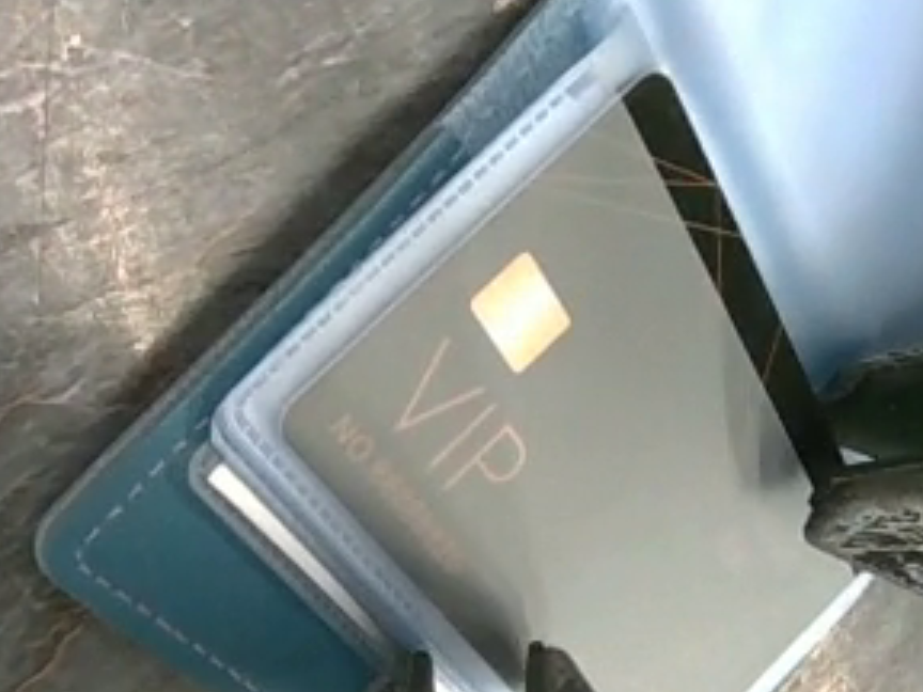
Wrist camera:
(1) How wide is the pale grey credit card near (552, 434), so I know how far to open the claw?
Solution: 5.2 centimeters
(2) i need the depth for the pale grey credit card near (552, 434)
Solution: 13.9 centimeters
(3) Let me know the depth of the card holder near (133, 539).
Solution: 12.2 centimeters
